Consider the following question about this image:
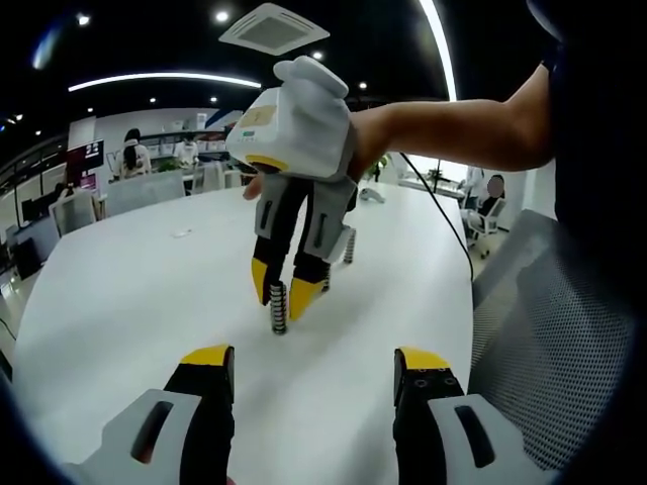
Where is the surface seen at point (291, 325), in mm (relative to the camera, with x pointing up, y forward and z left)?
(-79, 214, 30)

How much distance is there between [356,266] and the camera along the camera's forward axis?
0.348 metres

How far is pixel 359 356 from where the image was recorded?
0.181 meters

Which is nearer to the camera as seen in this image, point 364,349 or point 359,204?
point 364,349

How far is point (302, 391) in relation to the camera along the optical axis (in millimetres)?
144

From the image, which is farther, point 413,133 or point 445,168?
point 445,168

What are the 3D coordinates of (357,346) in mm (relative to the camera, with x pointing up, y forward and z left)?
(-93, 192, -36)

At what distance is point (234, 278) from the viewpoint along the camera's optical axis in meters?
0.290

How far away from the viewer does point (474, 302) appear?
0.948ft

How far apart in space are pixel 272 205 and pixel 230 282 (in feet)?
0.498

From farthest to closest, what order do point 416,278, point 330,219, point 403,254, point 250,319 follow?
point 403,254
point 416,278
point 250,319
point 330,219

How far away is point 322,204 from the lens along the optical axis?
163mm

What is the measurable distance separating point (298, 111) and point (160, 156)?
4913 mm

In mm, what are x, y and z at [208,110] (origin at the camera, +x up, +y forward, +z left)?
(3118, 3539, 2490)

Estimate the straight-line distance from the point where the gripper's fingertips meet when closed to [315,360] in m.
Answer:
0.072

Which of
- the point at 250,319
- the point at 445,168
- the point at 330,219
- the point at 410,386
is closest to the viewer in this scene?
the point at 410,386

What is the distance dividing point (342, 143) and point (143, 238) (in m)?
0.533

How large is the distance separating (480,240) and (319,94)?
4.469 meters

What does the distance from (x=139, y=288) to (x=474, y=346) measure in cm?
49.7

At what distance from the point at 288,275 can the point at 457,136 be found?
284 millimetres

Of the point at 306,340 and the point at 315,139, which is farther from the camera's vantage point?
the point at 306,340

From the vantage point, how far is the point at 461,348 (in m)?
0.181

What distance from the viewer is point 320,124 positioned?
10.8cm

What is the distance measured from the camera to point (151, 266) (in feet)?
0.958

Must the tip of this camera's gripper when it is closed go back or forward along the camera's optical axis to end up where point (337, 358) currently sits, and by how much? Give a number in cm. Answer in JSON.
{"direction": "forward", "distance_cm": 6.2}

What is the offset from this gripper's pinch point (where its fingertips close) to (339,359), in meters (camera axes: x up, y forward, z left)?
(-0.041, 0.062, -0.014)

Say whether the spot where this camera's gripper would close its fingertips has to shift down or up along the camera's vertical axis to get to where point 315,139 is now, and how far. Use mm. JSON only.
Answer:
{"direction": "up", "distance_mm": 122}
